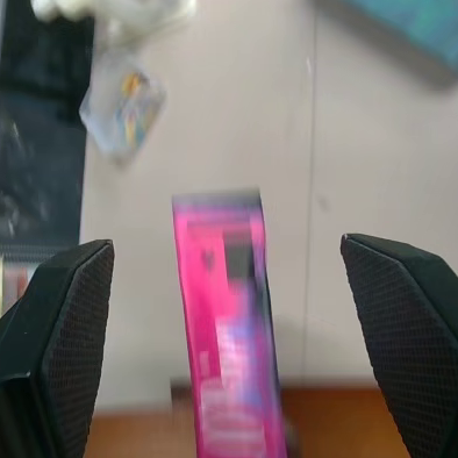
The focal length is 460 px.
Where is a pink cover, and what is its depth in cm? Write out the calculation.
Position in the image: (216, 308)
Endpoints: (189, 343), (272, 335)
Apparent size = √((272 − 189)² + (343 − 335)²) = 83 px
Actual size ≈ 2.2 cm
Distance = focal length × actual size ÷ apparent size = 460 × 2.2 ÷ 83 = 12.2 cm
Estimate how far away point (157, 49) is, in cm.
53.4
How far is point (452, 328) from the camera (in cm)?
6.5
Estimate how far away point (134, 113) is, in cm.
54.7
